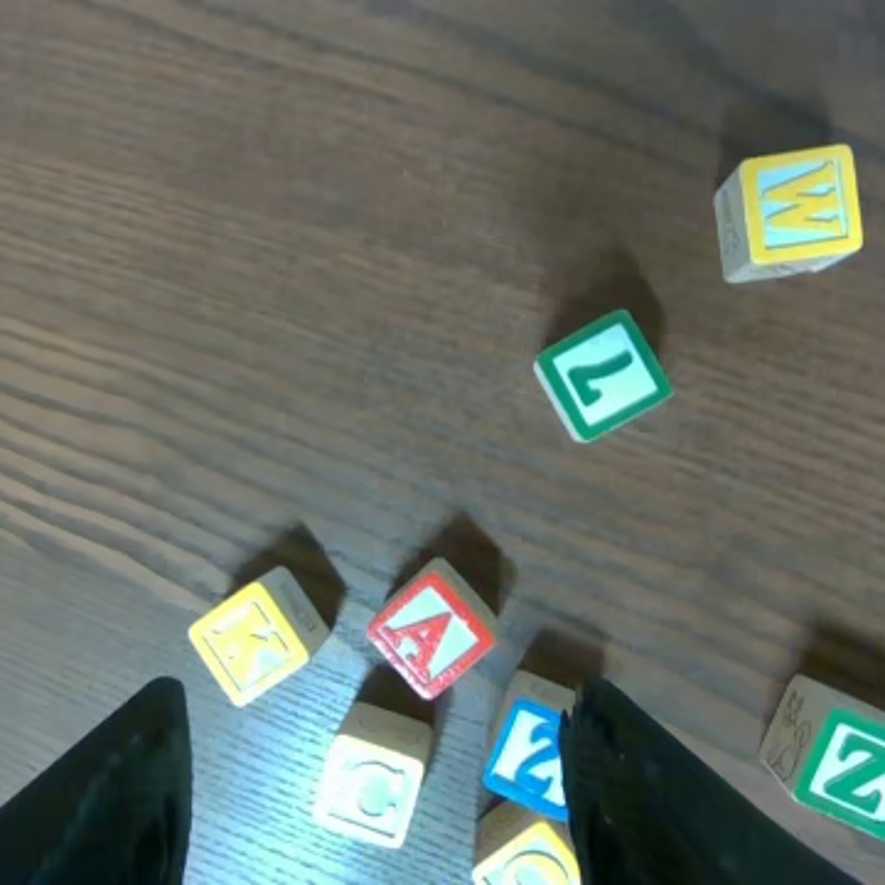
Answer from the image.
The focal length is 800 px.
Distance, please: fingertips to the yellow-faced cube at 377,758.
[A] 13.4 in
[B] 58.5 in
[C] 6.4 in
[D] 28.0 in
[C]
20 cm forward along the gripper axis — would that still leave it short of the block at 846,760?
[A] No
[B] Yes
[A]
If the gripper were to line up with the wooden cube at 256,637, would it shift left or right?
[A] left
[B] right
[A]
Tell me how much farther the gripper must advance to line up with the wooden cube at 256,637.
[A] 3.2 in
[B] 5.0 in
[B]
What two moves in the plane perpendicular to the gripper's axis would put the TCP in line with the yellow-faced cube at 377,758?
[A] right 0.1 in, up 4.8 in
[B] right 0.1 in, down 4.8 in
[B]
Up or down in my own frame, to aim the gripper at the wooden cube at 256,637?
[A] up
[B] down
[B]
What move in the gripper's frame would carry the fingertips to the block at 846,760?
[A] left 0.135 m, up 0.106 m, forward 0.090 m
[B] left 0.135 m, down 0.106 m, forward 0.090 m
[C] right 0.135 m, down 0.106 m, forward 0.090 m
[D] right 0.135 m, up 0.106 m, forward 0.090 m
[C]
